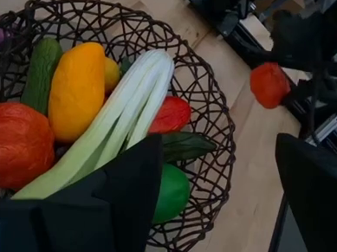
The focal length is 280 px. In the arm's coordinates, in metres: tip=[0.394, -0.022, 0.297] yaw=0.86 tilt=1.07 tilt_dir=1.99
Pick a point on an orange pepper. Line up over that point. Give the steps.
Orange pepper: pixel (8, 144)
Where the gripper would land: (43, 230)
Gap right in the image ≈ -0.064 m
Gap up in the image ≈ 0.050 m
Image right, in the arm's axes = (cos(yaw), sin(yaw)) = (cos(0.86), sin(0.86)) = (0.652, 0.758)
Image up, in the arm's axes = (-sin(yaw), cos(yaw)) = (-0.758, 0.652)
Move = gap right × image right + gap up × image up = -0.064 × (0.652, 0.758) + 0.050 × (-0.758, 0.652) = (-0.080, -0.016) m
Target = tip + move = (0.394, -0.022) + (-0.080, -0.016) = (0.314, -0.038) m
Length of the move = √((-0.080)² + (-0.016)²) = 0.082 m
Lined up before the move (within 0.02 m)? 0.082 ≥ 0.02, so no
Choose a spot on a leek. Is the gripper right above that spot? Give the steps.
Leek: pixel (118, 123)
Where the gripper would land: (43, 230)
Gap right in the image ≈ 0.027 m
Gap up in the image ≈ 0.100 m
Image right, in the arm's axes = (cos(yaw), sin(yaw)) = (cos(0.86), sin(0.86)) = (0.652, 0.758)
Image up, in the arm's axes = (-sin(yaw), cos(yaw)) = (-0.758, 0.652)
Move = gap right × image right + gap up × image up = 0.027 × (0.652, 0.758) + 0.100 × (-0.758, 0.652) = (-0.058, 0.086) m
Target = tip + move = (0.394, -0.022) + (-0.058, 0.086) = (0.336, 0.064) m
Length of the move = √((-0.058)² + 0.086²) = 0.104 m
Lined up (within 0.02 m)? 0.104 ≥ 0.02, so no
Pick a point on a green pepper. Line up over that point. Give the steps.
Green pepper: pixel (173, 192)
Where the gripper would land: (43, 230)
Gap right in the image ≈ 0.109 m
Gap up in the image ≈ 0.040 m
Image right, in the arm's axes = (cos(yaw), sin(yaw)) = (cos(0.86), sin(0.86)) = (0.652, 0.758)
Image up, in the arm's axes = (-sin(yaw), cos(yaw)) = (-0.758, 0.652)
Move = gap right × image right + gap up × image up = 0.109 × (0.652, 0.758) + 0.040 × (-0.758, 0.652) = (0.041, 0.109) m
Target = tip + move = (0.394, -0.022) + (0.041, 0.109) = (0.435, 0.087) m
Length of the move = √(0.041² + 0.109²) = 0.116 m
Lined up before the move (within 0.02 m)? 0.116 ≥ 0.02, so no
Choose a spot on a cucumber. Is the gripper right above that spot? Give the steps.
Cucumber: pixel (43, 70)
Where the gripper would land: (43, 230)
Gap right in the image ≈ -0.057 m
Gap up in the image ≈ 0.155 m
Image right, in the arm's axes = (cos(yaw), sin(yaw)) = (cos(0.86), sin(0.86)) = (0.652, 0.758)
Image up, in the arm's axes = (-sin(yaw), cos(yaw)) = (-0.758, 0.652)
Move = gap right × image right + gap up × image up = -0.057 × (0.652, 0.758) + 0.155 × (-0.758, 0.652) = (-0.155, 0.058) m
Target = tip + move = (0.394, -0.022) + (-0.155, 0.058) = (0.239, 0.036) m
Length of the move = √((-0.155)² + 0.058²) = 0.165 m
Lined up (within 0.02 m)? 0.165 ≥ 0.02, so no
